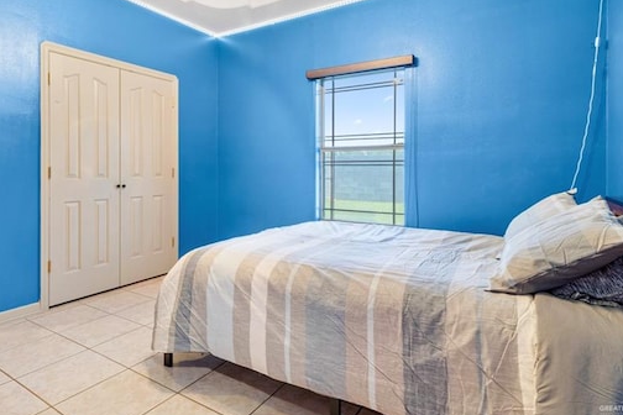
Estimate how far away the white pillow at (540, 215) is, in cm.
196.7
